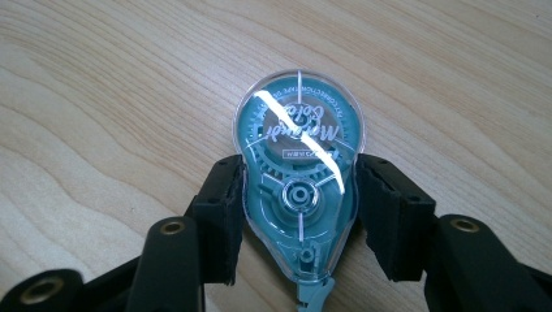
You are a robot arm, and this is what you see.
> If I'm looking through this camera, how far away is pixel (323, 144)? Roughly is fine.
95 mm.
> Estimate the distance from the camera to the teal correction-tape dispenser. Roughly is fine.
90 mm.
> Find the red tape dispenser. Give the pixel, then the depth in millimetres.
I can't answer that: there isn't a red tape dispenser in the photo.
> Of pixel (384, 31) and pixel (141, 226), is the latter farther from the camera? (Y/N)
N.
